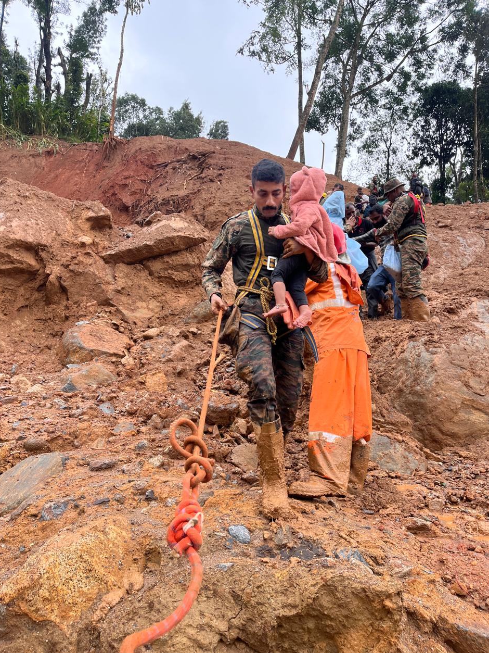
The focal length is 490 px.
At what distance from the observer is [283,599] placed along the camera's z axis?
1914 millimetres

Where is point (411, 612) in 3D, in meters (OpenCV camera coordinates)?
(0.66, 1.13, 1.93)

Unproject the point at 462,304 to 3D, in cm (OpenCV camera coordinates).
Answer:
(238, -24, 532)

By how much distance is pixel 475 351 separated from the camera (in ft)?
14.2

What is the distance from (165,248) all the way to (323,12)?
15.3 meters

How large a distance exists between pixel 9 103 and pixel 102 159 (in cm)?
389

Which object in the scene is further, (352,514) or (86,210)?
(86,210)

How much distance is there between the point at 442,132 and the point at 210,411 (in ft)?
66.5

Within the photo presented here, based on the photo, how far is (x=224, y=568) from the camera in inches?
79.6

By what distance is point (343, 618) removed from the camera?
1.89 meters

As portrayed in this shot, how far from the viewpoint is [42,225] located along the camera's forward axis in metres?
6.11

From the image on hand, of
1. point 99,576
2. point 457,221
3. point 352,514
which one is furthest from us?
point 457,221

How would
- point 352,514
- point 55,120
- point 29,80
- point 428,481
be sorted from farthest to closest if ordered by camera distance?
point 29,80 → point 55,120 → point 428,481 → point 352,514

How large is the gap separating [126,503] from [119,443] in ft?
3.22

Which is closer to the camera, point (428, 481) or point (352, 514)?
point (352, 514)

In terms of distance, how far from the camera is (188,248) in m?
6.63

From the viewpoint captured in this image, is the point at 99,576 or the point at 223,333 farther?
the point at 223,333

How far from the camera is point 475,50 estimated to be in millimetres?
19020

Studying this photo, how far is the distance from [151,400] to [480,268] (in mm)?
5386

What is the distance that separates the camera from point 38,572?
1943 mm

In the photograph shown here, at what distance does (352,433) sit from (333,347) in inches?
20.7

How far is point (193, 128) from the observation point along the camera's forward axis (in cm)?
2395

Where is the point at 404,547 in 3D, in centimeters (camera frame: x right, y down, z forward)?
(77, 106, 235)
